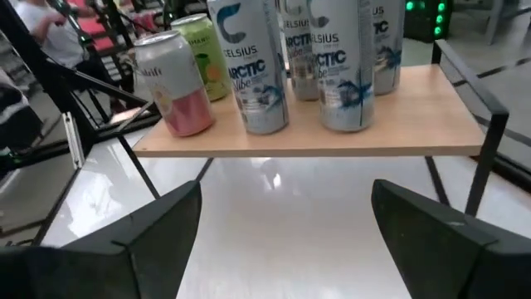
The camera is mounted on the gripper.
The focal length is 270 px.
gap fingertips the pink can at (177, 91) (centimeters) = 25
